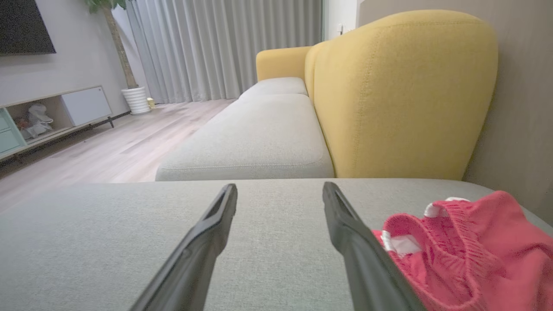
When you look at this photo, can you tell me which of the two, the spot at [122, 152] or the spot at [241, 83], is positioned farther away from the camera that took it?
=> spot at [241, 83]
When you look at this photo, can you tell me which of the two, the spot at [218, 56] or the spot at [66, 35], is positioned farther away from the camera that took it?
=> spot at [218, 56]
When you look at this photo, can you tell me which of the two, the spot at [156, 200] or the spot at [171, 97], is positioned farther away from the camera that took it?
=> spot at [171, 97]
If I'm looking through this camera, how far away is the spot at [52, 276] in m?
=> 0.27
